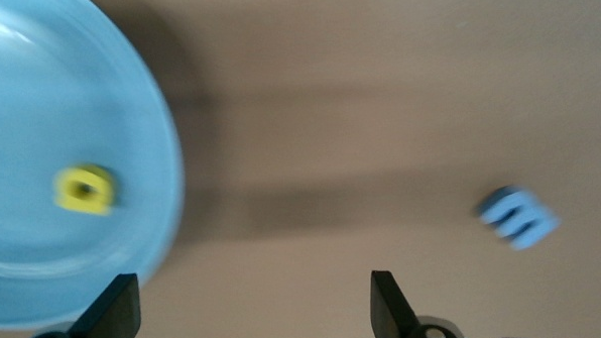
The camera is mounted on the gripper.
Should the hand be moved left or right to match up with the blue plate near [27, 87]?

left

What's the remaining forward stroke to the blue plate near [27, 87]? Use inches. Number only.

1.0

Compute the up-down displacement of the blue plate near [27, 87] from the gripper's pointing axis in the gripper's frame. Use inches. Number only. Positive means up.

3.2

